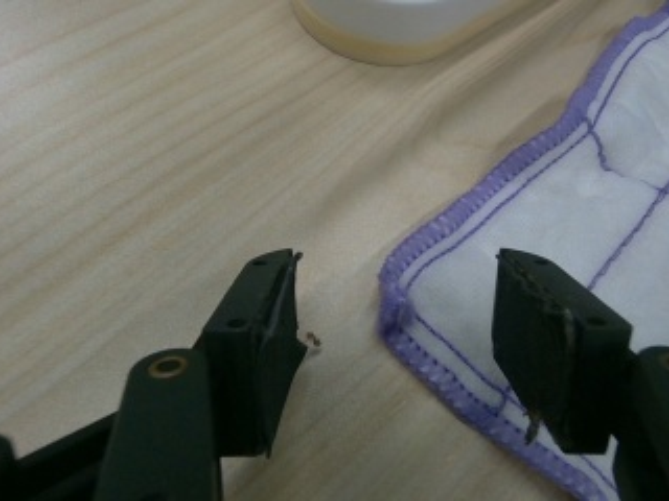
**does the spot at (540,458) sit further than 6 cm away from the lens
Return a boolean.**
true

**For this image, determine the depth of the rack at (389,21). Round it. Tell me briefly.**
Roughly 14 cm.

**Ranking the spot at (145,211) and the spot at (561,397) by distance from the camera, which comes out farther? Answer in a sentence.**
The spot at (145,211) is deeper.

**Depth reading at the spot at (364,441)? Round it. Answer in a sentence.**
The camera is 11 cm from the spot at (364,441).

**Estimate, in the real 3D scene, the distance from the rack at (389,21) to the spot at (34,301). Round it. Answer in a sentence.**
They're about 13 cm apart.

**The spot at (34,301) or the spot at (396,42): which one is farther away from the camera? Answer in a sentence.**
It would be the spot at (396,42).

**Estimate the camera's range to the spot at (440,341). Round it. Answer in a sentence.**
The depth is 12 cm.

